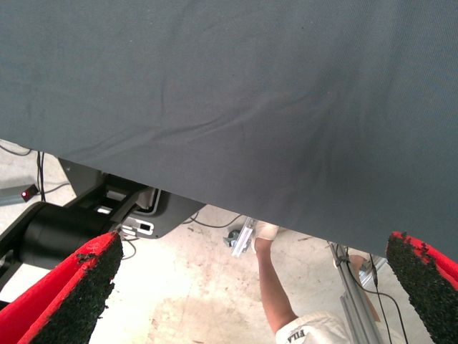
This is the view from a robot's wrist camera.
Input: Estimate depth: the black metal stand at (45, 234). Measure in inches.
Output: 19.5
